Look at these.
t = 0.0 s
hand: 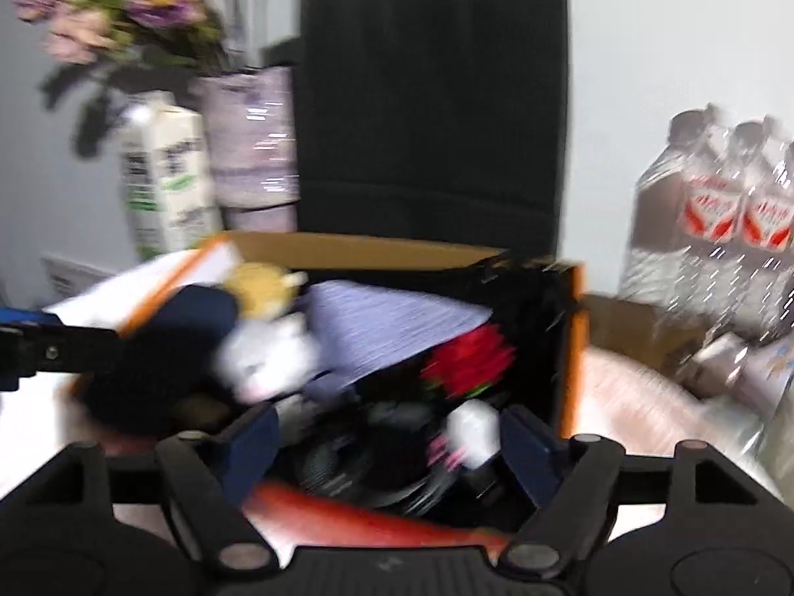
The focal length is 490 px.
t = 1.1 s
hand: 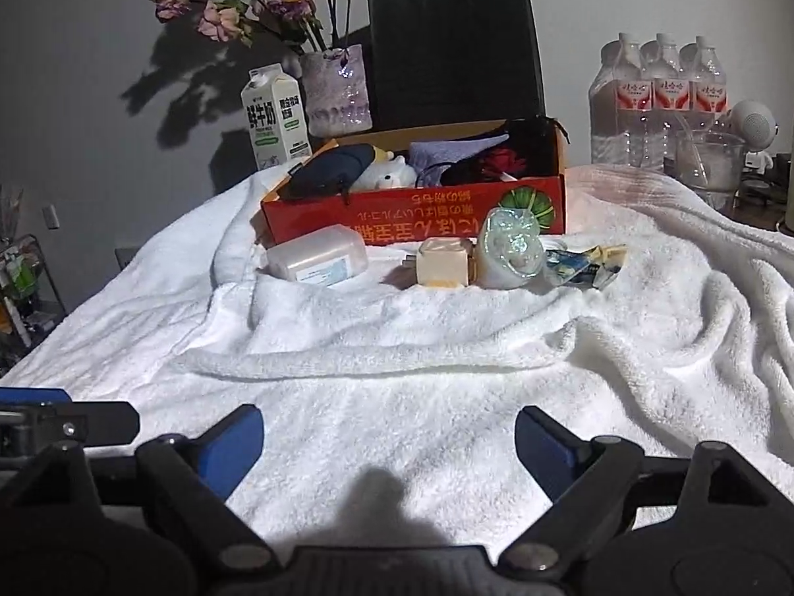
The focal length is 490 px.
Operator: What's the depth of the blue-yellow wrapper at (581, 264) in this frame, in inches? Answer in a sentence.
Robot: The range from the camera to the blue-yellow wrapper at (581, 264) is 13.4 in.
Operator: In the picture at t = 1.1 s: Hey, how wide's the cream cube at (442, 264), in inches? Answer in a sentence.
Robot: The real width of the cream cube at (442, 264) is roughly 1.7 in.
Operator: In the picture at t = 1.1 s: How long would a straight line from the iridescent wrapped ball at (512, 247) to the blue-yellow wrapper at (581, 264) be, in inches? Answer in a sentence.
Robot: Going straight from the iridescent wrapped ball at (512, 247) to the blue-yellow wrapper at (581, 264) covers 2.2 in.
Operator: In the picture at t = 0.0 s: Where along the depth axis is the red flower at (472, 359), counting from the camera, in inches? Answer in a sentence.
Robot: From the lens, the red flower at (472, 359) is about 12.7 in away.
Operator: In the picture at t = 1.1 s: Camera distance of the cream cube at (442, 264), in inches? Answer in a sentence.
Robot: From the lens, the cream cube at (442, 264) is about 15.5 in away.
